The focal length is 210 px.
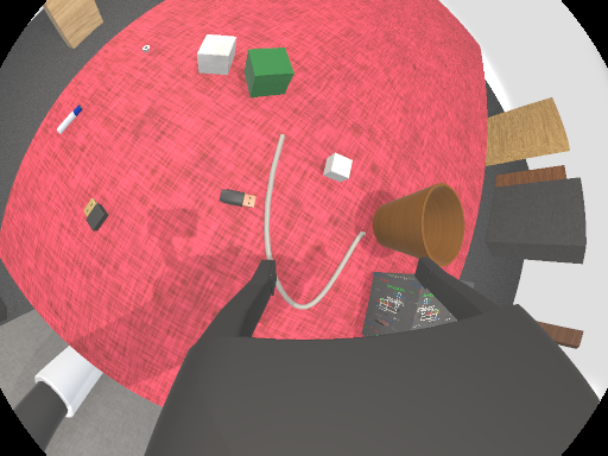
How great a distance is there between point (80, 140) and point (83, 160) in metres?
0.031

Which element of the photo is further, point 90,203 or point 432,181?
point 432,181

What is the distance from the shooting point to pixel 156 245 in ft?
0.592

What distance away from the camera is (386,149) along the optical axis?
272 millimetres

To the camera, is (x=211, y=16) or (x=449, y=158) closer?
(x=211, y=16)

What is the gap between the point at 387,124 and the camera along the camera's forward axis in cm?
27.4

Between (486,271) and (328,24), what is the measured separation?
2769 millimetres

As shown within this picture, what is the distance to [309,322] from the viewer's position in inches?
9.21

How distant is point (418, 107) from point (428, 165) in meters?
0.113

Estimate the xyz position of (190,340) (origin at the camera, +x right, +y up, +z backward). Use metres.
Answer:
(-0.124, -0.123, -0.189)

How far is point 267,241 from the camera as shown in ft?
0.700

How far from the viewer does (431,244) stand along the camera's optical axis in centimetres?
22.9

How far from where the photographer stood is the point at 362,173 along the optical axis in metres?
0.257

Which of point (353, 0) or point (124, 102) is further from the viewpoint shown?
point (353, 0)

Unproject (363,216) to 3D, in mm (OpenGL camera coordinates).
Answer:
(74, 14, -257)

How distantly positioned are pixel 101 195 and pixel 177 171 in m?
0.098

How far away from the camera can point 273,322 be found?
22.0cm
